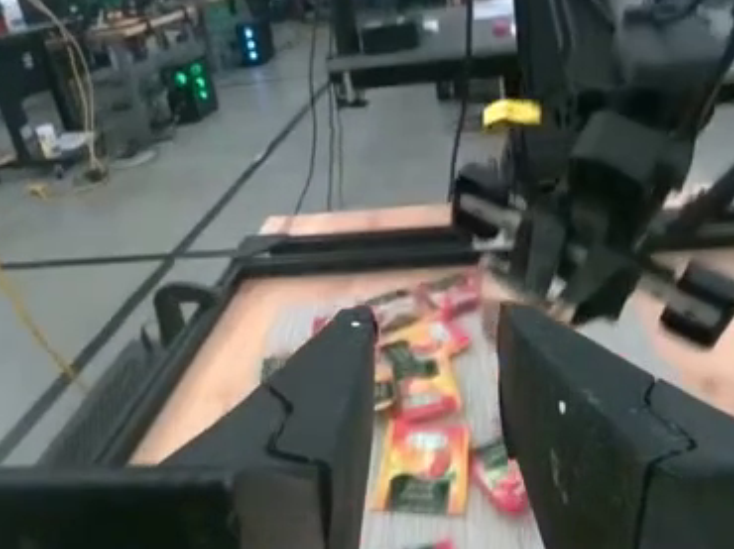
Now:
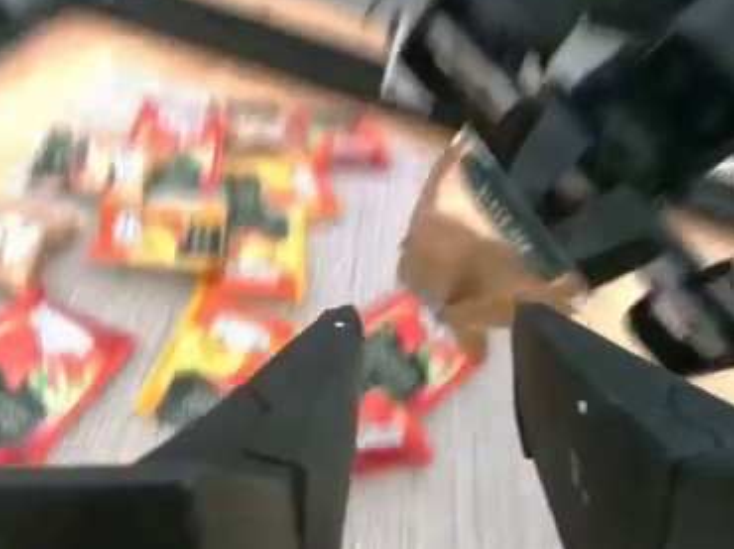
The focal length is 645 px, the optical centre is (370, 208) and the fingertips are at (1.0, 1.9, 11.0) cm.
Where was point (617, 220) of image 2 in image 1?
[599, 267]
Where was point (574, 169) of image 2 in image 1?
[572, 246]
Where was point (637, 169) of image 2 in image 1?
[602, 233]
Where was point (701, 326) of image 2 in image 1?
[695, 309]
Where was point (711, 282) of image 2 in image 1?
[688, 281]
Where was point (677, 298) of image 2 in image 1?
[677, 298]
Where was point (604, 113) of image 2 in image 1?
[571, 210]
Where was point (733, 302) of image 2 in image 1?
[717, 289]
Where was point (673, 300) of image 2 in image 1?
[675, 300]
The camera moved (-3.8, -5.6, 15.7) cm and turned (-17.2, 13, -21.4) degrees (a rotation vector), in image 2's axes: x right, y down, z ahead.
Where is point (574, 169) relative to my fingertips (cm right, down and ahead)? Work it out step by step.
Same point in image 1: (572, 246)
Lens distortion: small
Corrected for the turn = (572, 246) rotated by (17.2, -13, 21.4) degrees = (432, 99)
Shift in x = 432 - 574 = -142 px
Pixels from centre = 432 - 370 = 62 px
Depth = (focal length * move right - pixels from centre * move ahead) / shift = (645 * (-3.8) - 62 * 15.7) / (-142) = (-2451 - 973.4) / (-142) = -3424.4 / (-142) = 24.1 cm
Right of the camera = (x - centre x) * depth / focal length = (574 - 370) * 24.1 / 645 = 7.6 cm
Down from the camera = (y - centre y) * depth / focal length = (169 - 208) * 24.1 / 645 = -1.5 cm
Offset = (right, down, depth) - fingertips = (7.6, -1.5, 24.1) - (1.0, 1.9, 11.0) = (6.6, -3.4, 13.1) cm
Would closing now pinch that exact spot? no
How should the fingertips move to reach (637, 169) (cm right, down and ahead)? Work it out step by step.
Same point in image 1: (602, 233)
Lens distortion: small
Corrected for the turn = (602, 233) rotated by (17.2, -13, 21.4) degrees = (463, 98)
Shift in x = 463 - 637 = -174 px
Pixels from centre = 463 - 370 = 93 px
Depth = (focal length * move right - pixels from centre * move ahead) / shift = (645 * (-3.8) - 93 * 15.7) / (-174) = (-2451 - 1460.1) / (-174) = -3911.1 / (-174) = 22.5 cm
Right of the camera = (x - centre x) * depth / focal length = (637 - 370) * 22.5 / 645 = 9.3 cm
Down from the camera = (y - centre y) * depth / focal length = (169 - 208) * 22.5 / 645 = -1.4 cm
Offset = (right, down, depth) - fingertips = (9.3, -1.4, 22.5) - (1.0, 1.9, 11.0) = (8.3, -3.3, 11.5) cm
Would closing now pinch that exact spot? no
